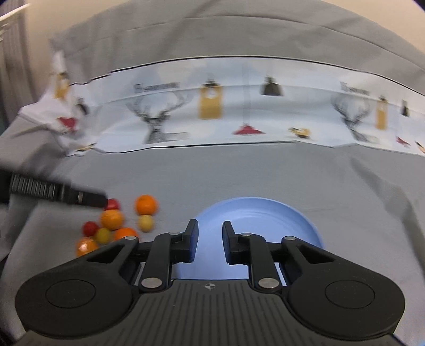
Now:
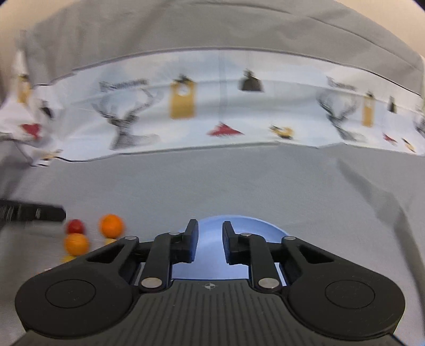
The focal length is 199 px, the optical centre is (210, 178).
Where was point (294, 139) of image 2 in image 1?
[311, 138]
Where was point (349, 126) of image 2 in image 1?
[363, 129]
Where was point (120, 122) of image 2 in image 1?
[153, 120]
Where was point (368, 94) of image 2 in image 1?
[380, 98]
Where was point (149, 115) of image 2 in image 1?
[179, 114]
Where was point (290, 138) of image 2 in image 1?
[307, 137]
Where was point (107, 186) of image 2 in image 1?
[141, 173]
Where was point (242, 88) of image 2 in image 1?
[264, 93]
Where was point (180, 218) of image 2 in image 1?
[207, 200]
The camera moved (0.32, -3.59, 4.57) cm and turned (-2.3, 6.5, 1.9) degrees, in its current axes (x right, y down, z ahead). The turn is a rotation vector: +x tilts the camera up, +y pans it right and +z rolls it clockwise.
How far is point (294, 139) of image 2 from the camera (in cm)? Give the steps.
In image 1: (311, 138)
Lens distortion: too large to triangulate
Depth by eye ~ 44.0 cm
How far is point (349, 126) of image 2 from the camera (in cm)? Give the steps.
In image 1: (363, 129)
Lens distortion: too large to triangulate
Depth by eye ~ 51.3 cm
